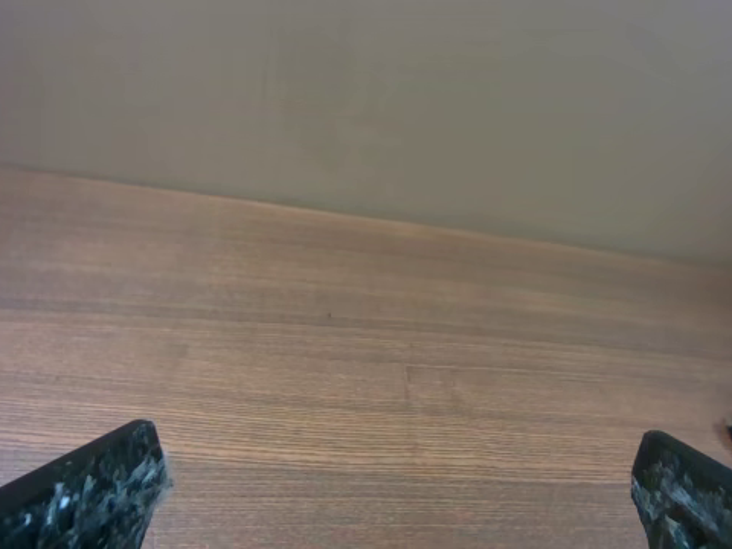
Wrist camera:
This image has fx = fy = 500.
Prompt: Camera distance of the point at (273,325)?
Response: roughly 41 cm

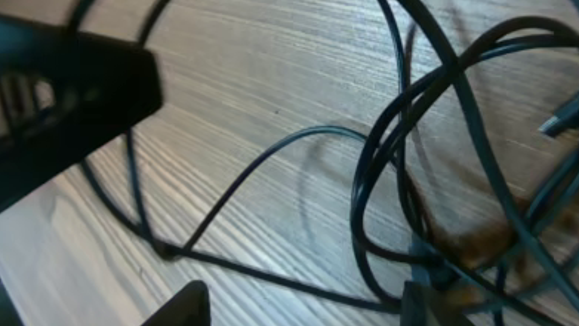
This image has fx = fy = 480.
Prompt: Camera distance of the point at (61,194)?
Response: roughly 47 cm

